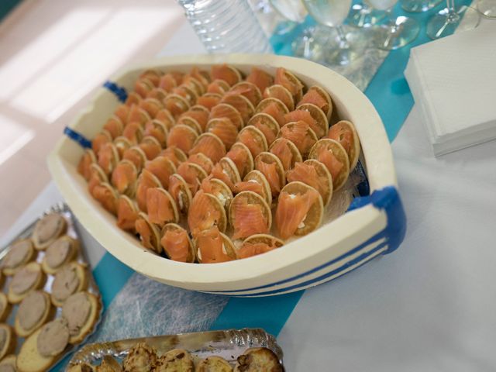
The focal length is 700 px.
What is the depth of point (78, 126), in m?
1.018
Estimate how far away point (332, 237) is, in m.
0.630
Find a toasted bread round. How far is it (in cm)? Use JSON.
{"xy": [313, 211], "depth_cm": 69.5}
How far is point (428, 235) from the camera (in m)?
0.704
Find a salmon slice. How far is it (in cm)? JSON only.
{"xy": [293, 211], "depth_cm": 69.8}
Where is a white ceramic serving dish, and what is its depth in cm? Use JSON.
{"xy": [274, 265], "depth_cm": 65.5}
